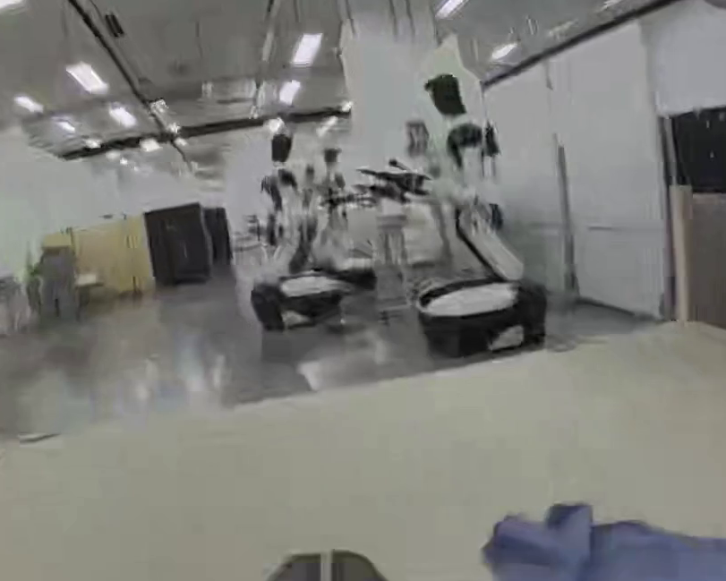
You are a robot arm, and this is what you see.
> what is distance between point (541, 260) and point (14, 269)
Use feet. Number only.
22.2
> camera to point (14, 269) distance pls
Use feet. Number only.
20.2
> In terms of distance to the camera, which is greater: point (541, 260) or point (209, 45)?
point (209, 45)
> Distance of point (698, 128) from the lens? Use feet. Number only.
12.3
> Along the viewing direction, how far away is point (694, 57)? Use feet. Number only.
19.7
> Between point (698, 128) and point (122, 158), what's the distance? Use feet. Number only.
25.4
